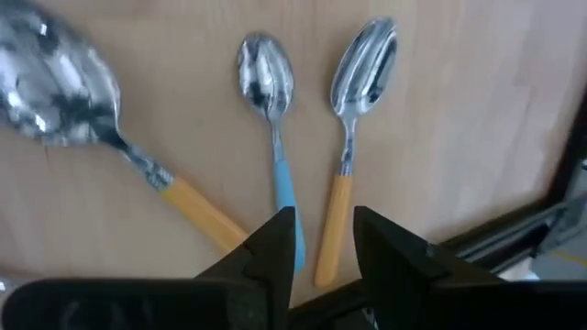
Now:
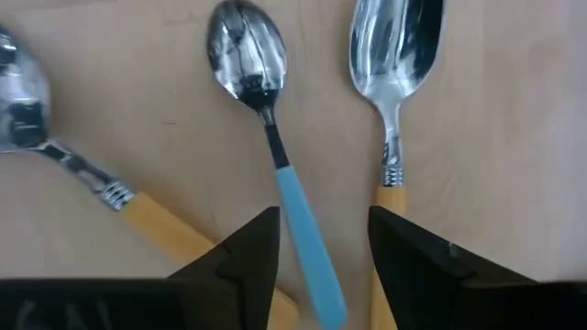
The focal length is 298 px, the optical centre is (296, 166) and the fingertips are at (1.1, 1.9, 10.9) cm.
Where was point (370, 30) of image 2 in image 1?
[349, 74]
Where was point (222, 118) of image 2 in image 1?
[238, 118]
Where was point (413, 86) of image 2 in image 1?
[367, 106]
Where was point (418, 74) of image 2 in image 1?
[371, 100]
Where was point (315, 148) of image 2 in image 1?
[299, 145]
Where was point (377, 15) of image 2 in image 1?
[355, 65]
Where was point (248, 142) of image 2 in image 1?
[254, 138]
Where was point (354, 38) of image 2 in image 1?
[338, 78]
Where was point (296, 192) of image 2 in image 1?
[286, 178]
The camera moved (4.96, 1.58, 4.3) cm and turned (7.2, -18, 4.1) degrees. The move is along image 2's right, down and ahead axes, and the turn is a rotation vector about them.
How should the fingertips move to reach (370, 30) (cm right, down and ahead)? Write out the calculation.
Same point in image 1: (349, 74)
Lens distortion: small
With the camera's turn undone = (349, 74) rotated by (-7.2, 18, -4.1) degrees = (445, 99)
Shift in x = 445 - 370 = 75 px
Pixels from centre = 445 - 296 = 149 px
Depth = (focal length * move right - pixels from centre * move ahead) / shift = (298 * 4.96 - 149 * 4.3) / 75 = (1478.08 - 640.7) / 75 = 837.38 / 75 = 11.2 cm
Right of the camera = (x - centre x) * depth / focal length = (370 - 296) * 11.2 / 298 = 2.8 cm
Down from the camera = (y - centre y) * depth / focal length = (30 - 166) * 11.2 / 298 = -5.1 cm
Offset = (right, down, depth) - fingertips = (2.8, -5.1, 11.2) - (1.1, 1.9, 10.9) = (1.7, -7.0, 0.3) cm
Between the fingers? no
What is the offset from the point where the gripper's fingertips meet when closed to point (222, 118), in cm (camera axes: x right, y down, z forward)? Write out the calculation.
Same point in image 1: (238, 118)
Lens distortion: small
With the camera's turn undone = (238, 118) rotated by (-7.2, 18, -4.1) degrees = (331, 157)
Shift in x = 331 - 222 = 109 px
Pixels from centre = 331 - 296 = 35 px
Depth = (focal length * move right - pixels from centre * move ahead) / shift = (298 * 4.96 - 35 * 4.3) / 109 = (1478.08 - 150.5) / 109 = 1327.58 / 109 = 12.2 cm
Right of the camera = (x - centre x) * depth / focal length = (222 - 296) * 12.2 / 298 = -3.0 cm
Down from the camera = (y - centre y) * depth / focal length = (118 - 166) * 12.2 / 298 = -2.0 cm
Offset = (right, down, depth) - fingertips = (-3.0, -2.0, 12.2) - (1.1, 1.9, 10.9) = (-4.1, -3.9, 1.3) cm
Between the fingers? no
